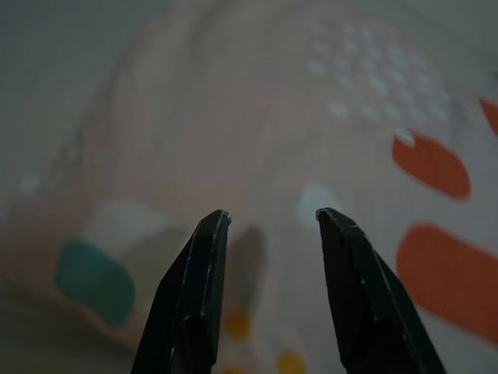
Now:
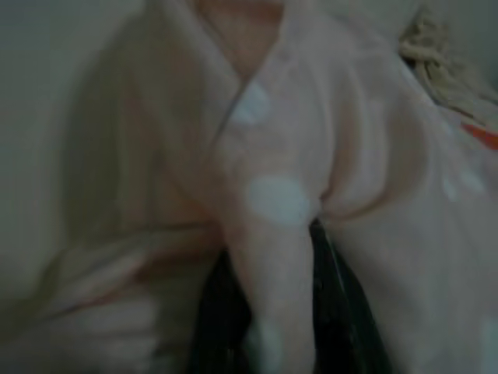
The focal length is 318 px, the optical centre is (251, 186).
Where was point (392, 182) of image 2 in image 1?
out of view
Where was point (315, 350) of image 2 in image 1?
out of view
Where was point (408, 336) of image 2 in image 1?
out of view
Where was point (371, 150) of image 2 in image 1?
out of view
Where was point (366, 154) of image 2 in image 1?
out of view
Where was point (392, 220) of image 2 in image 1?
out of view
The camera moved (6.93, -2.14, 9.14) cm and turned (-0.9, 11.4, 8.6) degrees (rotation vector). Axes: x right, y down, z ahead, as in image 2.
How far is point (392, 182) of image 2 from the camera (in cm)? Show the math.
In image 1: out of view, so can't triangulate
Estimated depth ≈ 10.8 cm
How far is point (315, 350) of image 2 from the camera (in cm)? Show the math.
In image 1: out of view, so can't triangulate
Estimated depth ≈ 6.4 cm
